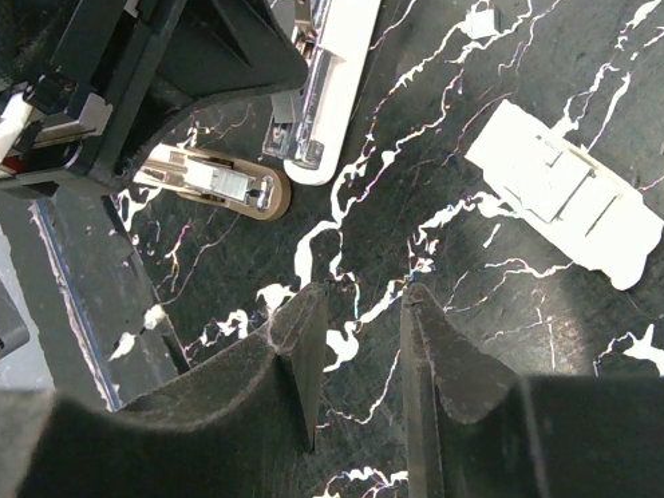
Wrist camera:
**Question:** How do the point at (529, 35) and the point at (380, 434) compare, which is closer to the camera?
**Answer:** point at (529, 35)

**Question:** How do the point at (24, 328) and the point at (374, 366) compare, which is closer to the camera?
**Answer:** point at (24, 328)

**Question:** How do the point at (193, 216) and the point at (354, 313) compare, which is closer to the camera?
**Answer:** point at (354, 313)

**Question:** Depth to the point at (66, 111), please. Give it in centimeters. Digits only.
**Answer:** 14.4

